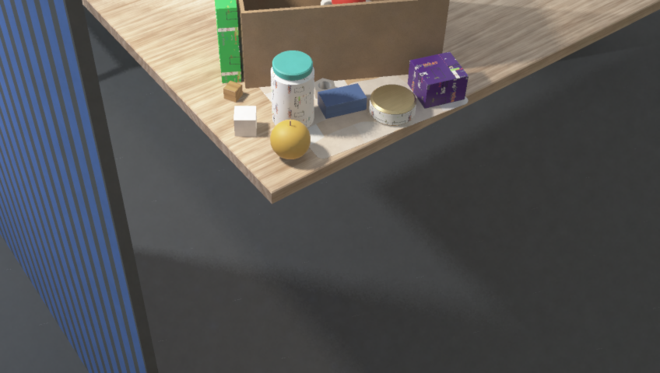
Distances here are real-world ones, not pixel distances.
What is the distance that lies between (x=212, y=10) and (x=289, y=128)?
1.575 ft

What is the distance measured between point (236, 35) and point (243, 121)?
6.76 inches

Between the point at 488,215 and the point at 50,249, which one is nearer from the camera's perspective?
the point at 50,249

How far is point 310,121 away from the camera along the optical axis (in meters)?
1.605

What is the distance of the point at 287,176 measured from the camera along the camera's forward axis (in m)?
1.527

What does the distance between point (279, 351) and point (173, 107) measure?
1.025 meters

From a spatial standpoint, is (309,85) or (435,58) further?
(435,58)

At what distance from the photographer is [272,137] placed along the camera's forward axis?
152.9 centimetres

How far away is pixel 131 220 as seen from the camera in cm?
257.6

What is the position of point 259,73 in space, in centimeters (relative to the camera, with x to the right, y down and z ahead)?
(-13.2, -21.2, 167.2)

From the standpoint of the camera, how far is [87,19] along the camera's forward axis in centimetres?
327.1

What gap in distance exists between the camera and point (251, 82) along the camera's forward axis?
5.527ft

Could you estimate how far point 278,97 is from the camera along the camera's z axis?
155.6 cm

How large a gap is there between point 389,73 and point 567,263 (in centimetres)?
104.6

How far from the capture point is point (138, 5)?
6.170ft

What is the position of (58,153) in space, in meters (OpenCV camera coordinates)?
(-0.429, -0.052, 1.411)

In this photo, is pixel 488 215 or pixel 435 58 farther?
pixel 488 215

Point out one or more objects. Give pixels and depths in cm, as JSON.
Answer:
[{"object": "jar", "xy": [293, 88], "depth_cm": 152.9}, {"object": "block", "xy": [342, 100], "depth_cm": 162.7}]
